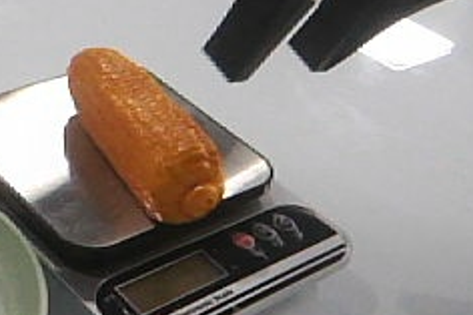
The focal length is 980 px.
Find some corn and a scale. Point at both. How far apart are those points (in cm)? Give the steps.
Corn: at (143, 131), depth ≈ 47.3 cm
Scale: at (157, 281), depth ≈ 46.2 cm
Difference in the image plane ≈ 7.2 cm
Depth difference = 47.3 − 46.2 = 1.1 cm
Straight-line distance = √(difference in the image plane² + depth difference²) = √(7.2² + 1.1²) = 7.3 cm
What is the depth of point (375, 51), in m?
0.739
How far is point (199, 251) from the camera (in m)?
0.483
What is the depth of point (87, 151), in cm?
51.8
